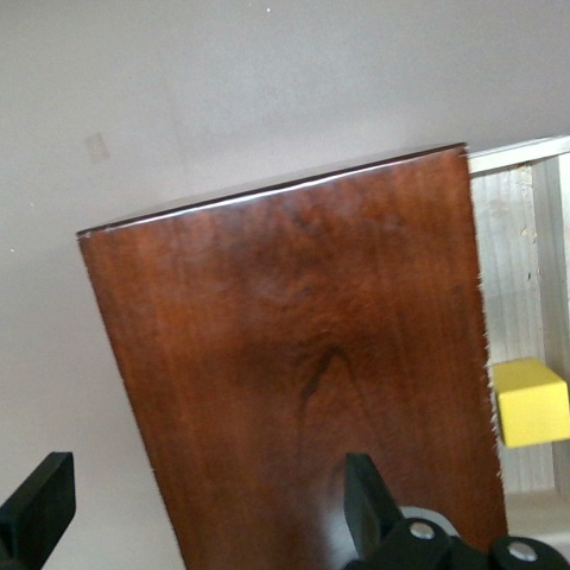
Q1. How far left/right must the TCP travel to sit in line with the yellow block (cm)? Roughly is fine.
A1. 23cm right

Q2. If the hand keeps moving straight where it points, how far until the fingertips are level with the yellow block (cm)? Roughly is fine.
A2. ~17cm

